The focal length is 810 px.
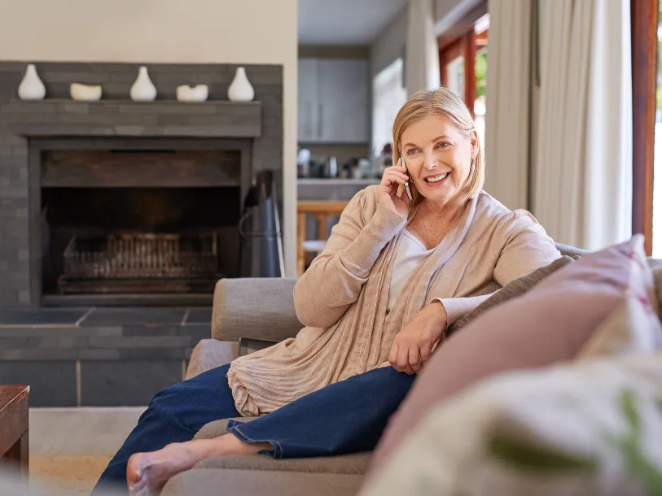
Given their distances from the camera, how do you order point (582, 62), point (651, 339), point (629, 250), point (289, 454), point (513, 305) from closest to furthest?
point (651, 339) → point (513, 305) → point (629, 250) → point (289, 454) → point (582, 62)

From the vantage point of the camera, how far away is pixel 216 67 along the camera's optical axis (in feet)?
12.4

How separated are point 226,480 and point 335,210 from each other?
4.68 meters

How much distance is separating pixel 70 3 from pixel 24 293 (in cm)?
136

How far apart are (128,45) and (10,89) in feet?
1.87

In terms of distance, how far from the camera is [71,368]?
3.34 meters

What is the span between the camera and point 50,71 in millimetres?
3700

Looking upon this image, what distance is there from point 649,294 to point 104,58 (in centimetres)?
321

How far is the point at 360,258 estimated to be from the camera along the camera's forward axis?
1786mm

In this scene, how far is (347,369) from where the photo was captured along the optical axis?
5.84 ft

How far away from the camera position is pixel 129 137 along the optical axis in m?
3.71

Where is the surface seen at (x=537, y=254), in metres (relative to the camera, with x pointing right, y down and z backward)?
(0.44, 0.01, -1.73)

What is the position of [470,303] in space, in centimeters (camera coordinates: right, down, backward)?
(27, 11, -159)

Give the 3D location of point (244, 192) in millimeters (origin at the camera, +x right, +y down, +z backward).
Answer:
(-409, -264, -3820)

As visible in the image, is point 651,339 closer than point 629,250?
Yes

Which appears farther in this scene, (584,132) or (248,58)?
(248,58)

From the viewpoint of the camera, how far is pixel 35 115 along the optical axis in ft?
11.8

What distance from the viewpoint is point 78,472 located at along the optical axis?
2.56m

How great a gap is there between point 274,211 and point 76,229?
39.6 inches

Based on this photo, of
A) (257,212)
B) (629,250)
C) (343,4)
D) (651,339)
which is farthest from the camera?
(343,4)

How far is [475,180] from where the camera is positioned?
1889 mm

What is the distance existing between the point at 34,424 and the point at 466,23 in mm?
3810

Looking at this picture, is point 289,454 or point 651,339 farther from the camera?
point 289,454
